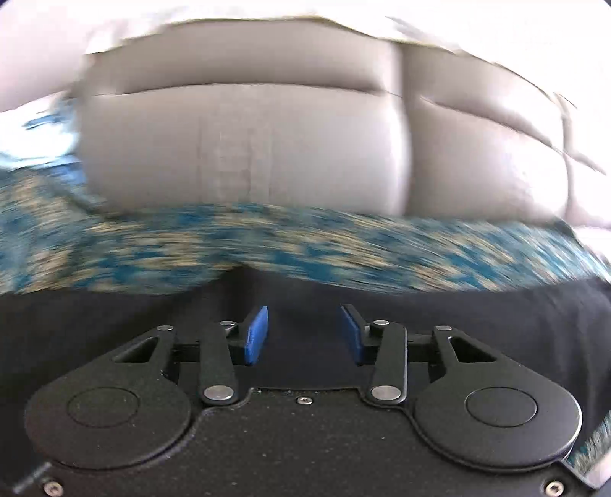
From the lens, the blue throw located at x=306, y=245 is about 37.6 centimeters away.
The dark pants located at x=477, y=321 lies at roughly 24.6 centimeters from the camera.
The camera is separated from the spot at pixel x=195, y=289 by 24.4 centimeters.
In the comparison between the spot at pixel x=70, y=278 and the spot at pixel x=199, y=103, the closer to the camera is the spot at pixel x=70, y=278.
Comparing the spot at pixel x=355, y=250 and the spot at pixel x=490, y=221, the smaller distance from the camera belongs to the spot at pixel x=355, y=250.
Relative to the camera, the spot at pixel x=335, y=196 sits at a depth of 51.8 centimeters.
